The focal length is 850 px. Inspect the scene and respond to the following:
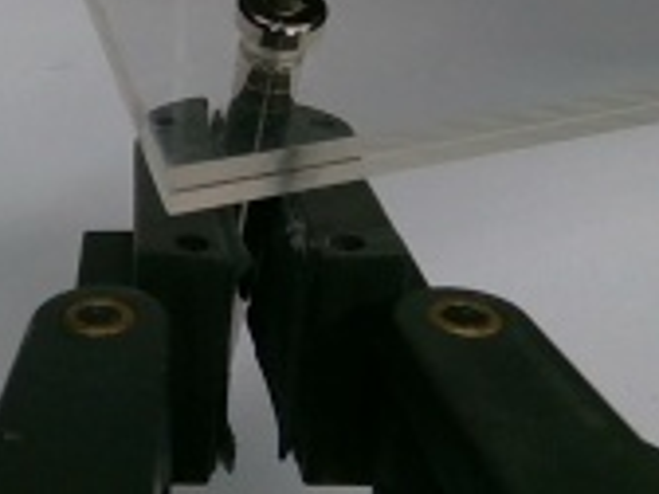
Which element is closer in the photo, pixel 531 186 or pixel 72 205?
pixel 72 205

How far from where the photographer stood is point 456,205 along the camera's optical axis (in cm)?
15.7

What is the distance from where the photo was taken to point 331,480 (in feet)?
0.28

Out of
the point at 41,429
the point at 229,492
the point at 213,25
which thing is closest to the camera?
the point at 41,429

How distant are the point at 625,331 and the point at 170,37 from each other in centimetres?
9.5

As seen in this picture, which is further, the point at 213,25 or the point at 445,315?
the point at 213,25

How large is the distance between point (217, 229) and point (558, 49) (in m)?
0.12

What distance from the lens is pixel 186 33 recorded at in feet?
0.52

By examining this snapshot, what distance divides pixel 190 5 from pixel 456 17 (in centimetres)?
5.5

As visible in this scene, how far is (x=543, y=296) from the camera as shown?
0.15 m

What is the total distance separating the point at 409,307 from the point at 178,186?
0.087 feet

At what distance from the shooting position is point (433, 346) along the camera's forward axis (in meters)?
0.07

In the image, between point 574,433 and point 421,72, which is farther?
point 421,72

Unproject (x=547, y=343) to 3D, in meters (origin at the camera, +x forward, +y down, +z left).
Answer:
(0.076, 0.008, -0.018)

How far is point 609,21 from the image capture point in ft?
0.62

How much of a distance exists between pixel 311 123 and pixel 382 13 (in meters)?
0.09

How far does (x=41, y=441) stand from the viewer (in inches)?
2.29

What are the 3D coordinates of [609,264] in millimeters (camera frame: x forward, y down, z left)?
(160, 3, -48)

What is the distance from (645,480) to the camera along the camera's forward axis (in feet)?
0.20

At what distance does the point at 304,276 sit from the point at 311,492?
0.05m

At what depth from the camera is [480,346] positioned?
2.91 inches

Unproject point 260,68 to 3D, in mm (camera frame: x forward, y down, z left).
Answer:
(89, -19, 7)

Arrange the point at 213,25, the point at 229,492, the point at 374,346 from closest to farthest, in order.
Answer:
the point at 374,346 < the point at 229,492 < the point at 213,25
